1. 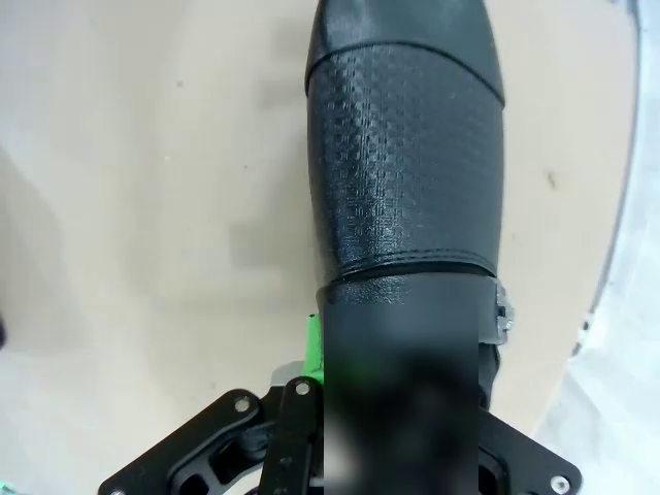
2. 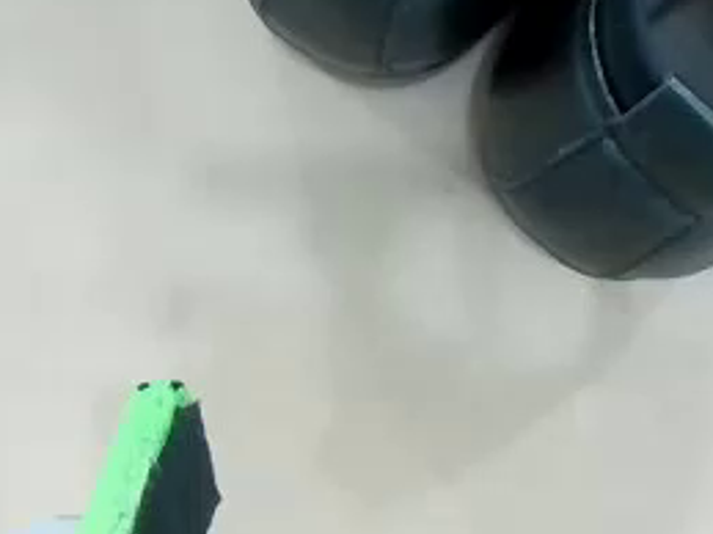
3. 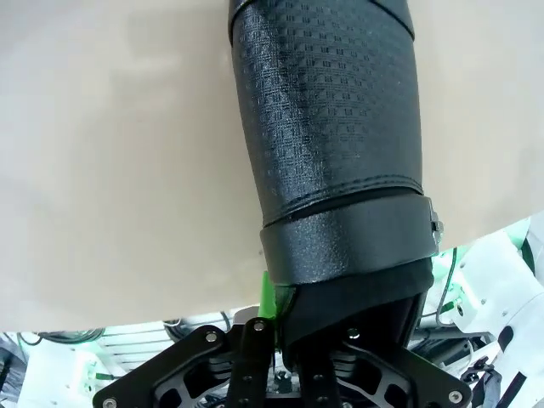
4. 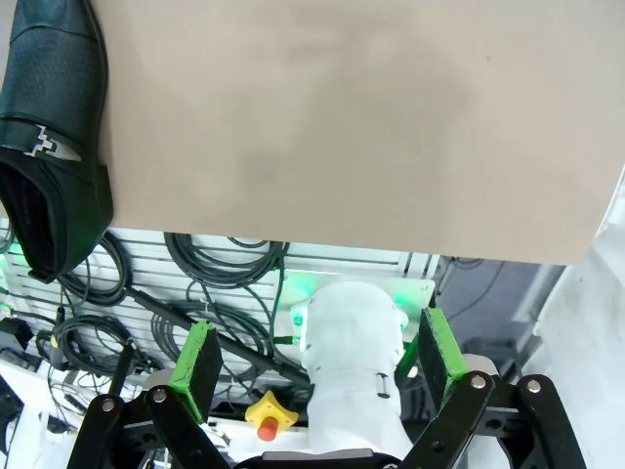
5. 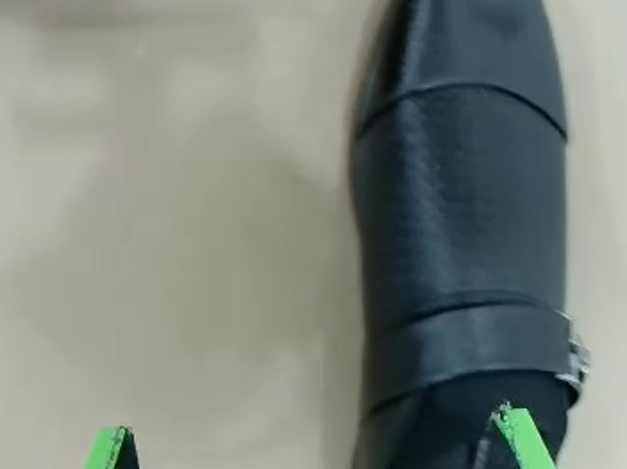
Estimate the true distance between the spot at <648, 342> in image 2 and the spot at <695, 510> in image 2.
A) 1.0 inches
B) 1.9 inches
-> B
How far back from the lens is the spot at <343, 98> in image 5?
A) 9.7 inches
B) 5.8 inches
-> A
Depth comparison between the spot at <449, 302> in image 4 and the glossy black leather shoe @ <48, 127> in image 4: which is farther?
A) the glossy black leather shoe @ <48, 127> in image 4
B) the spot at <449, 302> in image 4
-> B
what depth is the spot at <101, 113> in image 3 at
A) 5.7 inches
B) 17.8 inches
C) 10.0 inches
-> A
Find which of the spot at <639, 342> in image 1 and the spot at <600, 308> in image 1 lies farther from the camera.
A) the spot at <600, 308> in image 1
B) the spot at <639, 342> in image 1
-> A
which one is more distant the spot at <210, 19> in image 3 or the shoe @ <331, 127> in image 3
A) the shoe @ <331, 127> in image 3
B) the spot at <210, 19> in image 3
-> B
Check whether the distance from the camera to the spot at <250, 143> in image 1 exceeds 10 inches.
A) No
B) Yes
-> A
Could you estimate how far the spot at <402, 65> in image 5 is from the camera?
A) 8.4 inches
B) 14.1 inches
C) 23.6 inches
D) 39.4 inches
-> A
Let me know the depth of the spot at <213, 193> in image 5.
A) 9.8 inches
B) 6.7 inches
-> A
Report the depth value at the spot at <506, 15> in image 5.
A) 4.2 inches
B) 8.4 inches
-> B
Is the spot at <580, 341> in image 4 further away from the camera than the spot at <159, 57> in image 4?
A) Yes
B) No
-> A
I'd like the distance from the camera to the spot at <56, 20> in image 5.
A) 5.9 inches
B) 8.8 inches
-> B
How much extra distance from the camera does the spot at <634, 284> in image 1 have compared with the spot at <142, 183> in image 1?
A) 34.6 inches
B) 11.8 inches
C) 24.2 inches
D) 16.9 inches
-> A
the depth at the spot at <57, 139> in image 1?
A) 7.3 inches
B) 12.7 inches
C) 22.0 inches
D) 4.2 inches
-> A
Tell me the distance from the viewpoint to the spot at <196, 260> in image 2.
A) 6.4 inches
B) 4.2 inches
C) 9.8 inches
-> C
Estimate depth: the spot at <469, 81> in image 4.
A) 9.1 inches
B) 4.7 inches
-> A
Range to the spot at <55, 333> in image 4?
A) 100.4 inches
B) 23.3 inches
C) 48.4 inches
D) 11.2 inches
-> B
